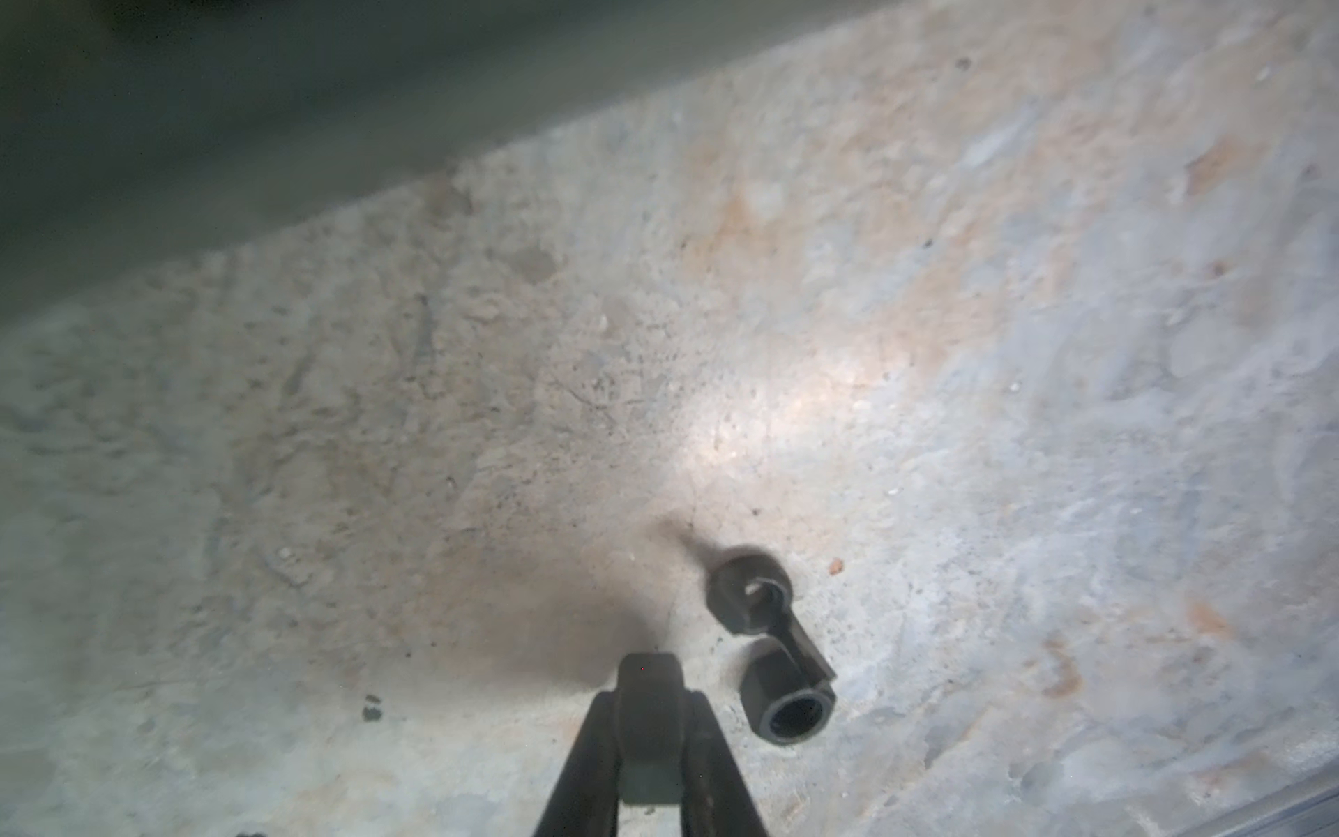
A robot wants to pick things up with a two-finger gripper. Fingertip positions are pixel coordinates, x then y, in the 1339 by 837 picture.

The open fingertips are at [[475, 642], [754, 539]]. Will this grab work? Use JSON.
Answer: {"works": false, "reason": "misses"}

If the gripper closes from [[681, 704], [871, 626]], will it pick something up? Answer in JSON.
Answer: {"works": true}

